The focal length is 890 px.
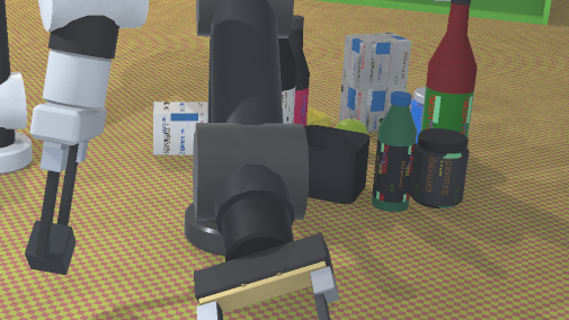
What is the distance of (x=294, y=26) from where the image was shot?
1431mm

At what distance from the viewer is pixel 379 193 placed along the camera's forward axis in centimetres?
130.4

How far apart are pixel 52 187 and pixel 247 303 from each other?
241 mm

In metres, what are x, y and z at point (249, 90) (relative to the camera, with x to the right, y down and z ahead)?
(-0.037, -0.073, 0.931)

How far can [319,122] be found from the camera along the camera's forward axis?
1593mm

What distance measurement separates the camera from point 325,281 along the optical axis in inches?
30.36

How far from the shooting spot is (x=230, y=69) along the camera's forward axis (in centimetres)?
95.2

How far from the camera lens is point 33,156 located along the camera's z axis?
1437 mm

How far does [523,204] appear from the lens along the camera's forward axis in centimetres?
135.5

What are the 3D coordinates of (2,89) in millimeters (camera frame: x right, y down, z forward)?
(-423, -106, 1337)

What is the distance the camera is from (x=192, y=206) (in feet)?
3.94

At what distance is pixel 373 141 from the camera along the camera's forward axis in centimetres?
158.5

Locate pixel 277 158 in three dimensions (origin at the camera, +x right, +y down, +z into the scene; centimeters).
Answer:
(-0.7, -0.2, 87.4)
